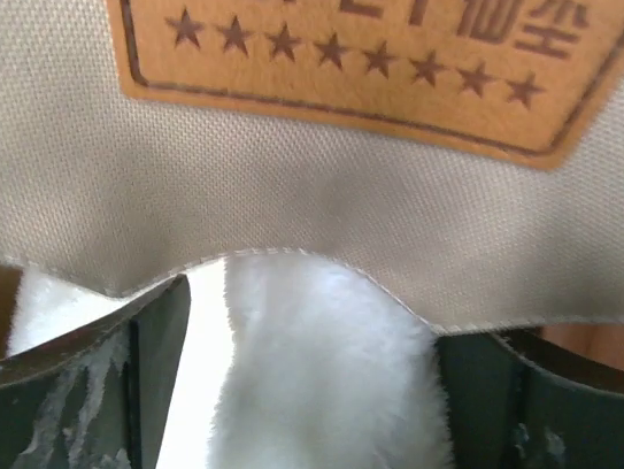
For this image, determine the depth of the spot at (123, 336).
9.6 cm
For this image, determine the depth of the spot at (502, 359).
8.5 cm
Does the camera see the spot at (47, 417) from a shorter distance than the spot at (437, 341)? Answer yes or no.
yes
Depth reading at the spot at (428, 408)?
12.1 cm
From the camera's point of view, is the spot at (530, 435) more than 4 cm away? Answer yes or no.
yes
